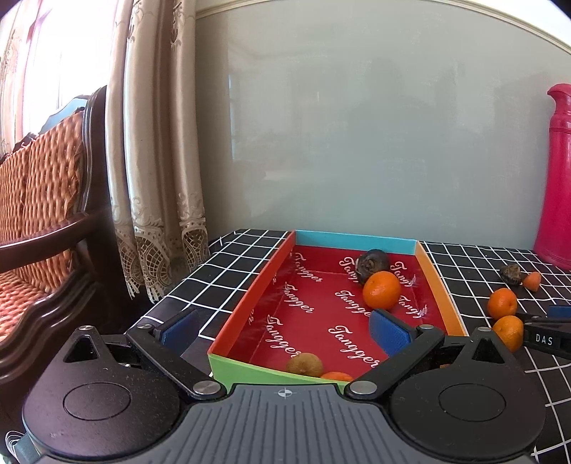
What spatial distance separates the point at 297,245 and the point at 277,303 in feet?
0.323

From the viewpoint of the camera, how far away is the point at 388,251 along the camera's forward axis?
33.5 centimetres

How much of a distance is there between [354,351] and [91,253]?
0.600m

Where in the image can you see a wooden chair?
(43, 214)

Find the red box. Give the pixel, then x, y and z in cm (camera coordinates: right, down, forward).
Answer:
(250, 311), at (-3.0, 5.3, 21.5)

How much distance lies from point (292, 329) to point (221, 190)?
1.420ft

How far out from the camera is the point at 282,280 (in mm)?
311

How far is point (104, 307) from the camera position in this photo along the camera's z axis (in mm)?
550

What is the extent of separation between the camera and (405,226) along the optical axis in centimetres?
51.6

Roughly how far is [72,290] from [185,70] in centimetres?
56.2

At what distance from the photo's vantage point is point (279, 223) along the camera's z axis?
1.932ft

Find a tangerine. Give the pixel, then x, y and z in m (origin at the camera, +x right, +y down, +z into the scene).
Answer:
(381, 289), at (0.099, 0.045, 0.263)

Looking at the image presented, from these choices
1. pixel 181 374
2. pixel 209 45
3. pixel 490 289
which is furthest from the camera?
pixel 209 45

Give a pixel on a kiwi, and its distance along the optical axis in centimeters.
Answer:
[304,364], 18.0 centimeters

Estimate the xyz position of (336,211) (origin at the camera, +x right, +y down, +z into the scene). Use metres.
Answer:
(0.104, -0.073, 0.546)

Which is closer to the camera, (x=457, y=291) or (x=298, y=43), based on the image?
(x=457, y=291)

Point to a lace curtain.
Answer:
[157,178]

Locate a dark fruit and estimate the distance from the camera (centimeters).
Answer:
(373, 264), 32.0 centimeters

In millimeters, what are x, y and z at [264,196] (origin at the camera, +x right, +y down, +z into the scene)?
(-47, -110, 577)

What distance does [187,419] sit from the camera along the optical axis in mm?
47

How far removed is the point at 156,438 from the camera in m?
0.039

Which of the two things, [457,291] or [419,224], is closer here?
[457,291]

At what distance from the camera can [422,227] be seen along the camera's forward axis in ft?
1.661
